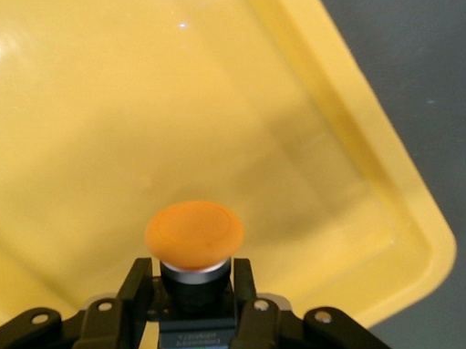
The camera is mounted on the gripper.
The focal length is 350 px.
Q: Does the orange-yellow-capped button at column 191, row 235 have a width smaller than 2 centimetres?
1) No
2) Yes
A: 1)
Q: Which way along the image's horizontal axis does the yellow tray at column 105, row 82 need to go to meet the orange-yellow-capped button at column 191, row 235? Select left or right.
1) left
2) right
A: 2)
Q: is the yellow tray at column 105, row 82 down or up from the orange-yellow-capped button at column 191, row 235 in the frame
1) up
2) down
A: 1)
